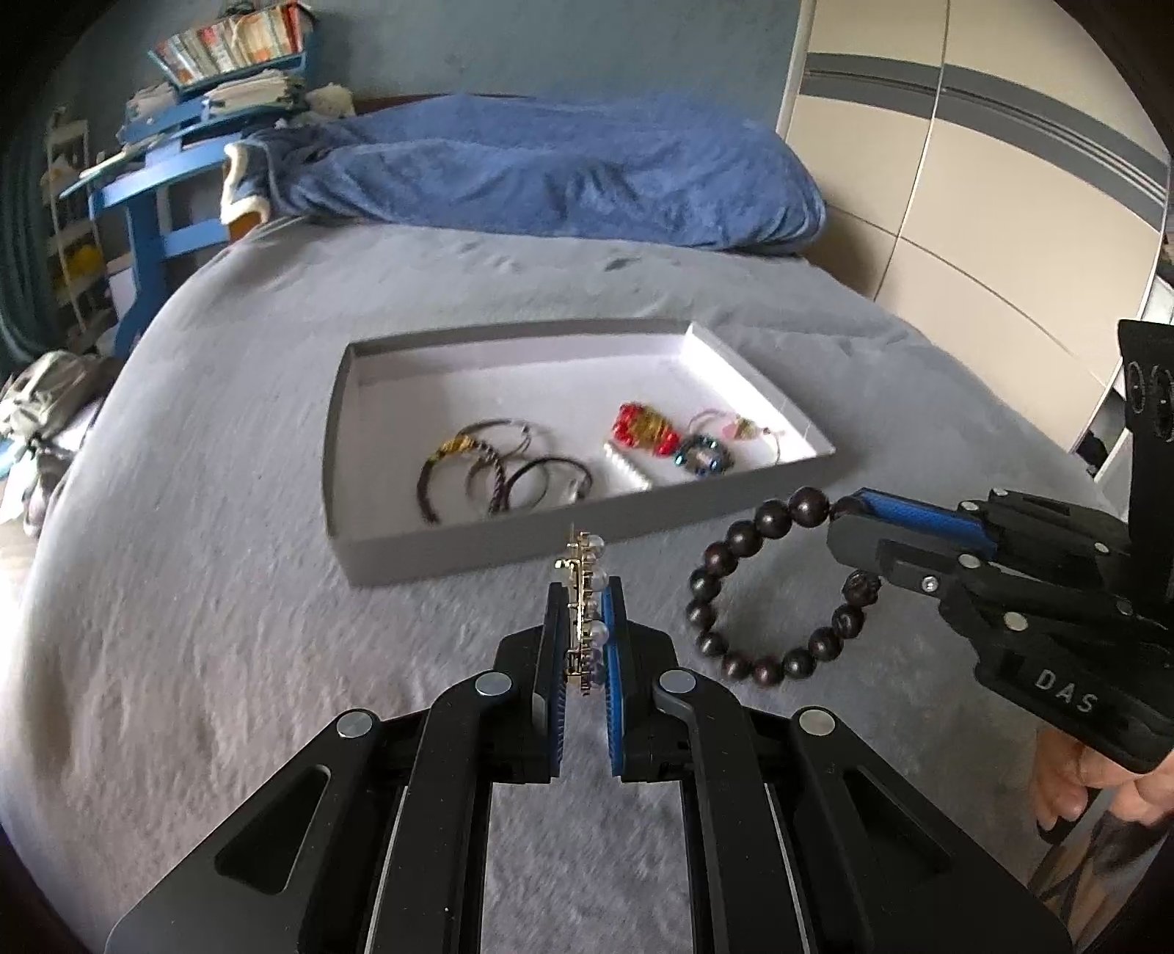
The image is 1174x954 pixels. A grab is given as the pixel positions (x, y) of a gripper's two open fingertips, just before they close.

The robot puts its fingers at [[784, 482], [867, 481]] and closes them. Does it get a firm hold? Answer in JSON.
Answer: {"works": false, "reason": "misses"}

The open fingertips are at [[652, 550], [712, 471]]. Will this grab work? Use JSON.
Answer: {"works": false, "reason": "misses"}

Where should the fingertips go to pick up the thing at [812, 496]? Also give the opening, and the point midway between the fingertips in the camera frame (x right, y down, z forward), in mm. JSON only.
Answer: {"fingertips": [[801, 593], [840, 495]], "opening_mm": 63, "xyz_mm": [87, 19, 149]}

